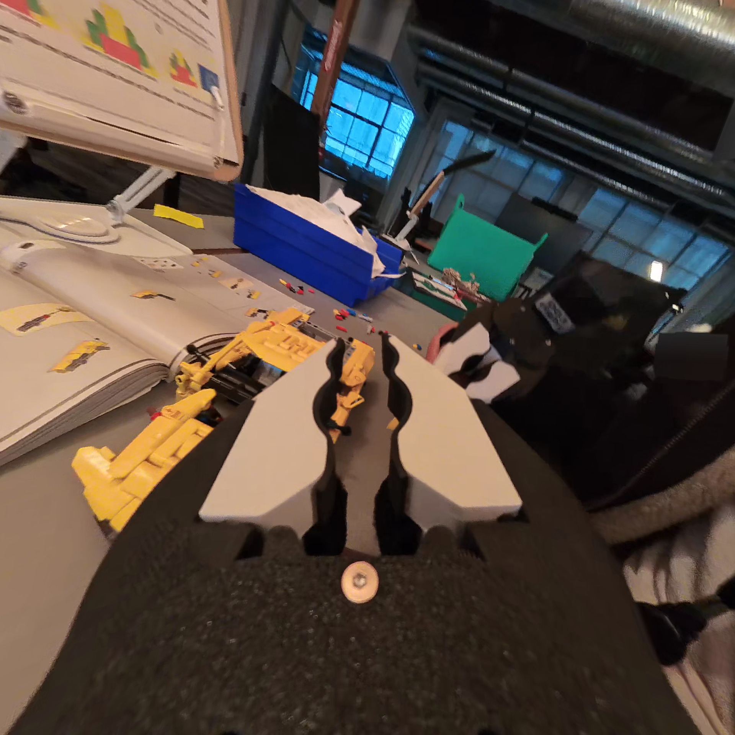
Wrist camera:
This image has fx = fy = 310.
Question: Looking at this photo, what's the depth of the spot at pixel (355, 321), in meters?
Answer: 0.515 meters

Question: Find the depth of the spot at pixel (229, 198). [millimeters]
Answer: 3779 millimeters

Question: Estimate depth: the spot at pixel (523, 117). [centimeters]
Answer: 495.0 centimeters

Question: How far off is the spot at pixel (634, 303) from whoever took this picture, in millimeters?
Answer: 226 millimeters

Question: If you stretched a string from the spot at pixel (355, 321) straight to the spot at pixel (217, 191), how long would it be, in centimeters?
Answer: 442.1 centimeters

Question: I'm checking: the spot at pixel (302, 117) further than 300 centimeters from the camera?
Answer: no

